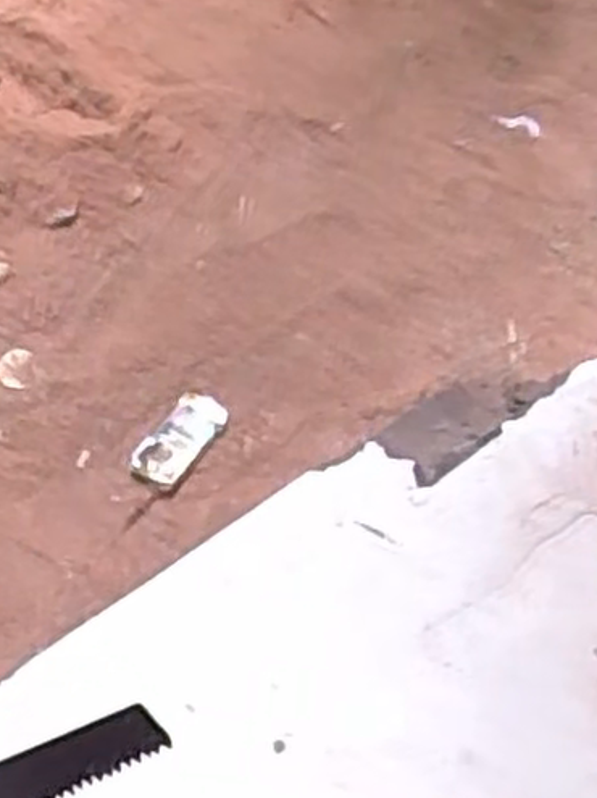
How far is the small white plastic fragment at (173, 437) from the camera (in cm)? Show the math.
Opposite edges: (213, 398), (141, 484)
Real size: about 12.9 cm
Size in the image = sqrt((213 - 141)^2 + (484 - 398)^2) = 112 px
Focal length: about 1150 px
Distance from the camera = focal length * real size / size in the image = 1150 * 12.9 / 112 = 132.5 cm
